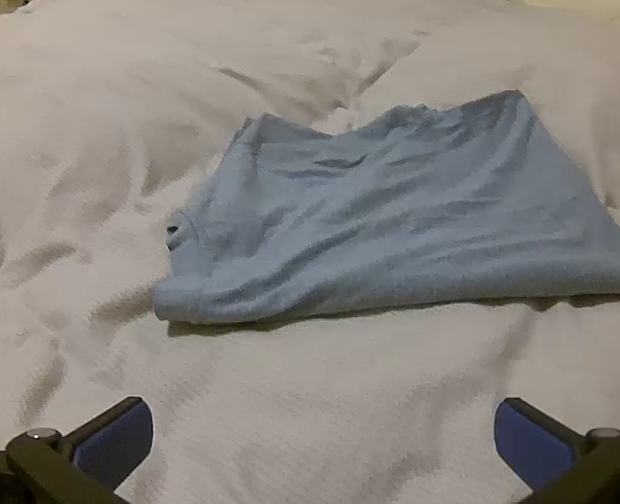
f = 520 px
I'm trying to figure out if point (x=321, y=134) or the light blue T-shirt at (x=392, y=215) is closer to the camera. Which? The light blue T-shirt at (x=392, y=215)
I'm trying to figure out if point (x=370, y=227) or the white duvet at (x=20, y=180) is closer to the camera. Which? Point (x=370, y=227)
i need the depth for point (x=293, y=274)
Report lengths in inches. Approx. 11.3 inches
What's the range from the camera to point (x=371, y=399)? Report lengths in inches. Approx. 8.7 inches
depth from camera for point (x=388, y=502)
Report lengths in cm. Approx. 18.4 centimeters
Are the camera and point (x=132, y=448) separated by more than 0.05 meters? Yes
